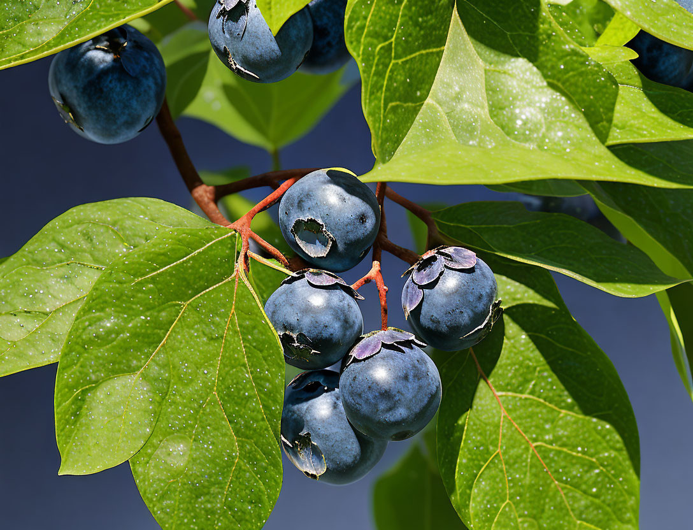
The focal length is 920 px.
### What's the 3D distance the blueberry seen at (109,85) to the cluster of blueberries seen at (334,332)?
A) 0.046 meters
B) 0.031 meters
A)

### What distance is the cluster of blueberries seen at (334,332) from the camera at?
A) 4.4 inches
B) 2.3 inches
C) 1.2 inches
A)

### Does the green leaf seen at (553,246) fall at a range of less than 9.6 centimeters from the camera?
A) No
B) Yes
A)

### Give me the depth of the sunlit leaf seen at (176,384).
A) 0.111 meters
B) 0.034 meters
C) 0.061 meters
A)

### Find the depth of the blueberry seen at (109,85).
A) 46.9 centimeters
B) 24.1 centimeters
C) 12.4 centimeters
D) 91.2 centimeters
C)

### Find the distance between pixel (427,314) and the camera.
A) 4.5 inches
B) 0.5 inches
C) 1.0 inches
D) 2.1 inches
A)

